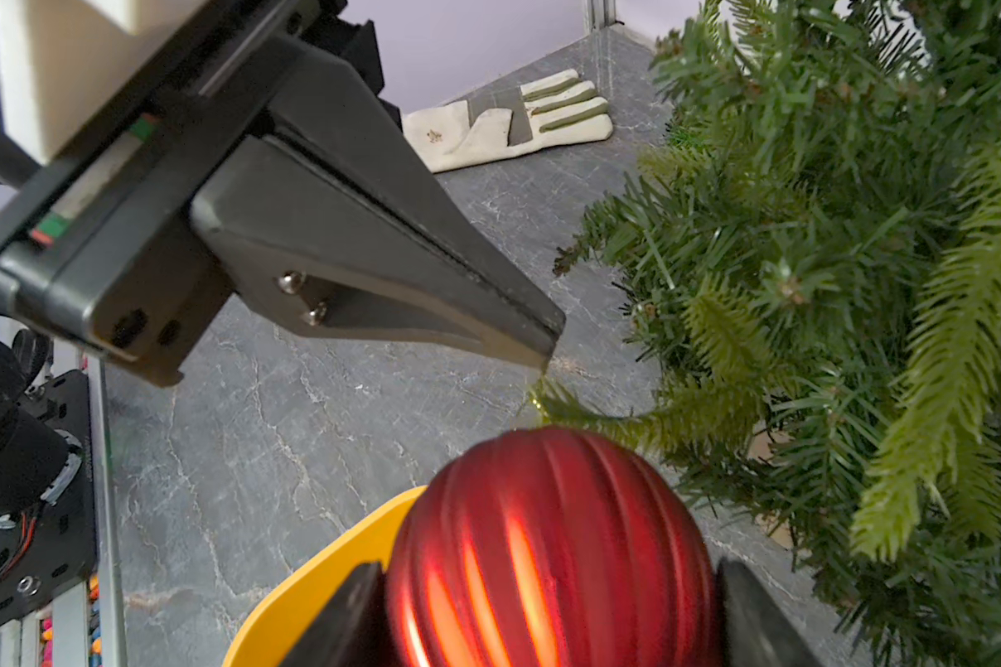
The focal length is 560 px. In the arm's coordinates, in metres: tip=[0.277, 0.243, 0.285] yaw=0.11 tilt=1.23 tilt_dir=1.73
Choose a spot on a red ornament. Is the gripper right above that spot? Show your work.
Red ornament: pixel (548, 625)
Where the gripper would land: (544, 602)
Gap right in the picture ~ 0.004 m
Gap up in the picture ~ -0.010 m
Picture right, in the arm's axes = (cos(yaw), sin(yaw)) = (cos(0.11), sin(0.11)) = (0.994, 0.110)
Picture up, in the arm's axes = (-sin(yaw), cos(yaw)) = (-0.110, 0.994)
Move = gap right * picture right + gap up * picture up = 0.004 * (0.994, 0.110) + (-0.010) * (-0.110, 0.994) = (0.005, -0.010) m
Target = tip + move = (0.277, 0.243) + (0.005, -0.010) = (0.282, 0.233) m
Length of the move = sqrt(0.005**2 + (-0.010)**2) = 0.011 m
Lined up (within 0.02 m)? 0.011 < 0.02, so yes
